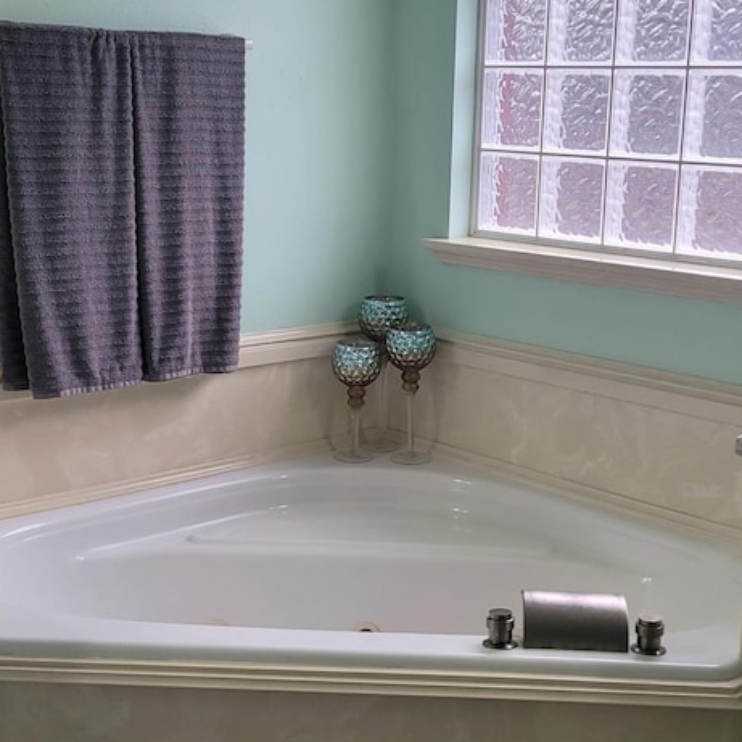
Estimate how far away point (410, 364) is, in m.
3.436
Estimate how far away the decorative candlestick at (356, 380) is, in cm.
343.6
